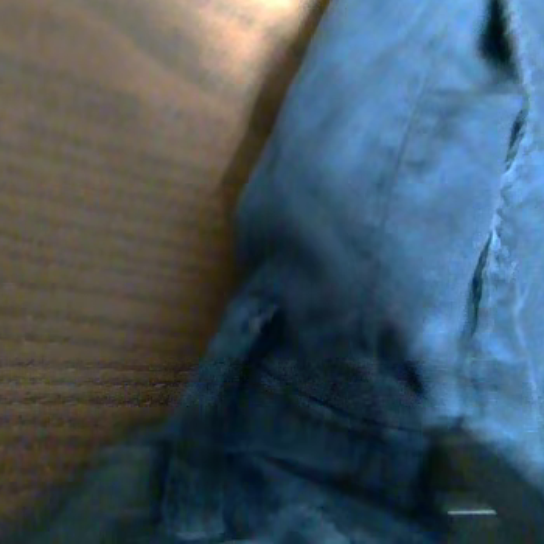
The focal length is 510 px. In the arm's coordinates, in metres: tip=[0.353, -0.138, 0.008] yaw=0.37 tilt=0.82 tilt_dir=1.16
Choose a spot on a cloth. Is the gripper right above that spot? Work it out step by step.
Cloth: at (434, 303)
Spot straight below the gripper: (261, 430)
Offset right in the image ≈ 0.052 m
Offset up in the image ≈ 0.027 m
Image right, in the arm's axes = (cos(yaw), sin(yaw)) = (cos(0.37), sin(0.37)) = (0.932, 0.362)
Image up, in the arm's axes = (-sin(yaw), cos(yaw)) = (-0.362, 0.932)
Move = offset right × image right + offset up × image up = 0.052 × (0.932, 0.362) + 0.027 × (-0.362, 0.932) = (0.039, 0.044) m
New position = tip + move = (0.353, -0.138) + (0.039, 0.044) = (0.392, -0.094) m
Distance to move = √(0.039² + 0.044²) = 0.059 m
Lined up (within 0.02 m)? 0.059 ≥ 0.02, so no
